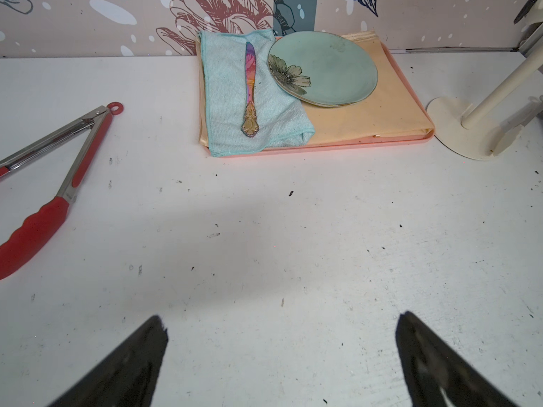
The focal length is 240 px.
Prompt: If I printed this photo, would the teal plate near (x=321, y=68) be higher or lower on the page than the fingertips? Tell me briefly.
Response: The teal plate near (x=321, y=68) is higher in the photo.

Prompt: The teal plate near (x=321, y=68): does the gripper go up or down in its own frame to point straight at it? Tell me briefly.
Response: It's up.

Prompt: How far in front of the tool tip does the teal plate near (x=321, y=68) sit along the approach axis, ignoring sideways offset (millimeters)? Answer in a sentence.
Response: Moving straight along its axis, the tool tip reaches the level of the teal plate near (x=321, y=68) after 430 mm.

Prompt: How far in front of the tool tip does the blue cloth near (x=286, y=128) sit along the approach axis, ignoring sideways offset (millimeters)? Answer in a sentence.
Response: Moving straight along its axis, the tool tip reaches the level of the blue cloth near (x=286, y=128) after 266 mm.

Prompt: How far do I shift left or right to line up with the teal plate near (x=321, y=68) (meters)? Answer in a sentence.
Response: With respect to the gripper tips, the lateral displacement of the teal plate near (x=321, y=68) is 0.084 m right.

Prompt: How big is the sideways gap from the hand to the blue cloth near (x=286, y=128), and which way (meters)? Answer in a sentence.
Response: The horizontal offset in the image from the tool tip to the blue cloth near (x=286, y=128) is 0.014 m right.

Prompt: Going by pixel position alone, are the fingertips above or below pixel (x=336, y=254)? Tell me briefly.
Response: In the image, the fingertips are below pixel (x=336, y=254).

